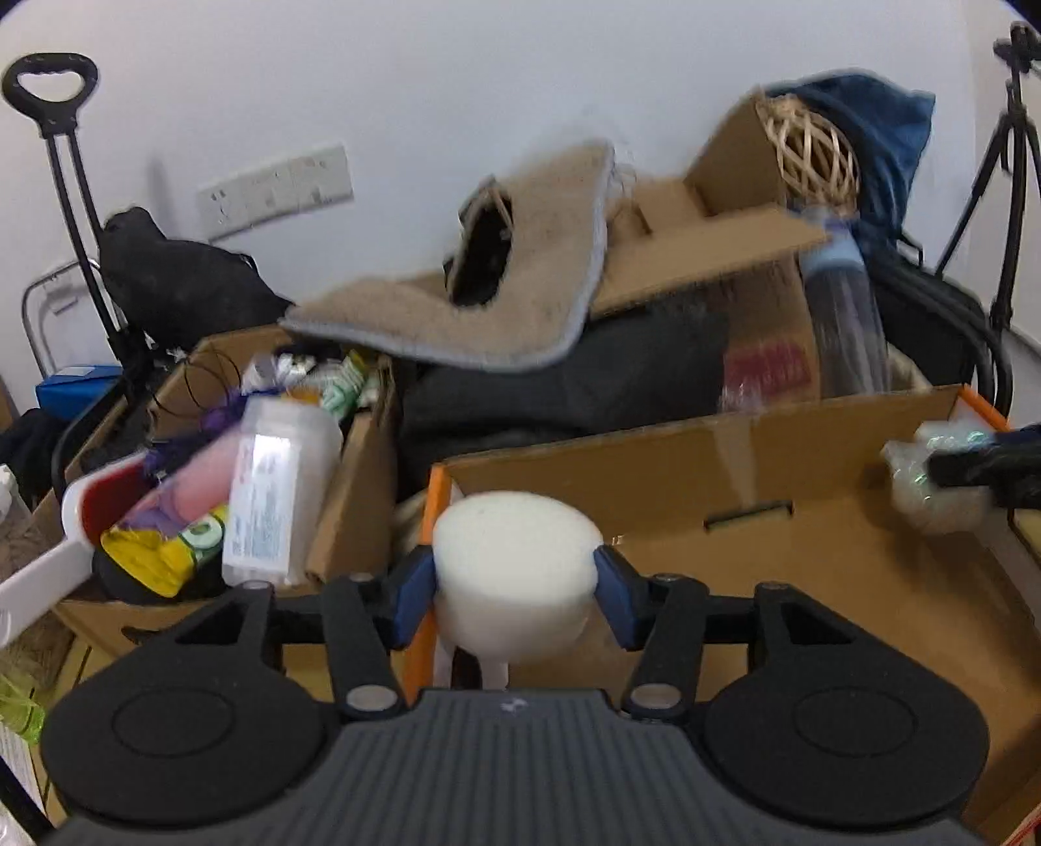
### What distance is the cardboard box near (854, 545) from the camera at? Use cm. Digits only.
22.2

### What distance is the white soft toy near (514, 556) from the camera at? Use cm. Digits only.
13.6

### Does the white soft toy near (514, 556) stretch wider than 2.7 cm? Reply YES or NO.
YES

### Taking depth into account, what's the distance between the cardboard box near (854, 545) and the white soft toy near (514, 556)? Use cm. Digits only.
21.2

